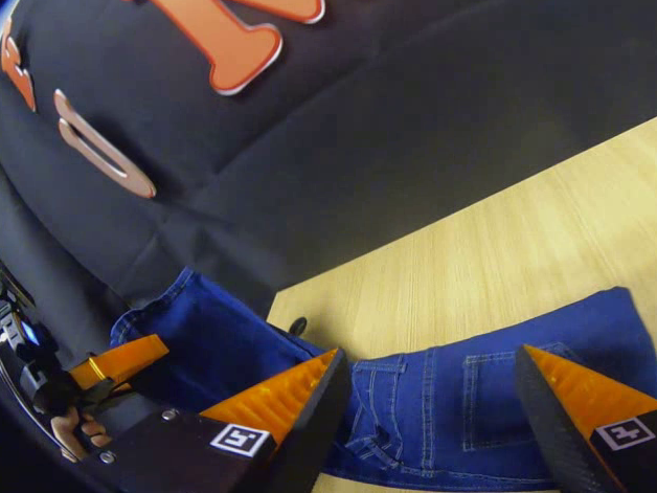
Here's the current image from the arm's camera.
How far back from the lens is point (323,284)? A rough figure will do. ~68 cm
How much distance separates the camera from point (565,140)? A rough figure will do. ~36 cm
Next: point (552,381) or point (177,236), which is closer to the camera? point (552,381)
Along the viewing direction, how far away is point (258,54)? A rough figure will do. ~34 cm
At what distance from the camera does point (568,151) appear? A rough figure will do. ~37 cm
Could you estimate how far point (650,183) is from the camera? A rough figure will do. ~25 cm
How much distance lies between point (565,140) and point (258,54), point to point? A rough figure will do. ~44 cm
